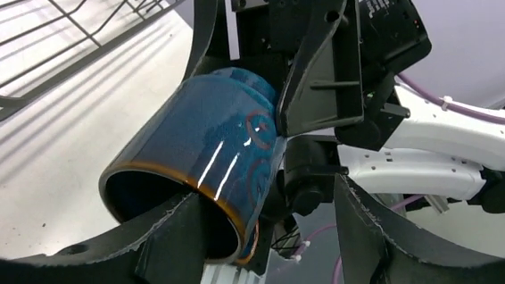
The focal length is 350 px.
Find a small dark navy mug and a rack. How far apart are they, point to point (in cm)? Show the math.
Small dark navy mug: at (212, 141), depth ≈ 13.2 cm
Rack: at (66, 13), depth ≈ 40.0 cm
Difference in the image plane ≈ 27.6 cm
Depth difference = 40.0 - 13.2 = 26.8 cm
Distance = √(difference in the image plane² + depth difference²) = √(27.6² + 26.8²) = 38.5 cm
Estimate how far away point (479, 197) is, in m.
0.451
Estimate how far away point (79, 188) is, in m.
0.327
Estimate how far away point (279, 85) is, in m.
0.230
